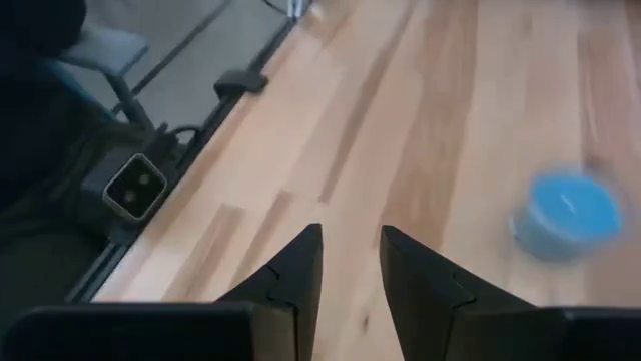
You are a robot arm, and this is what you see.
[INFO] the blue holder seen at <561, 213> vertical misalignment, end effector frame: down 27 mm
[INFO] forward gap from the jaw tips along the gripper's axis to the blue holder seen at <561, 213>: 75 mm
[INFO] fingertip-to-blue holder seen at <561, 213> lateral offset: right 129 mm
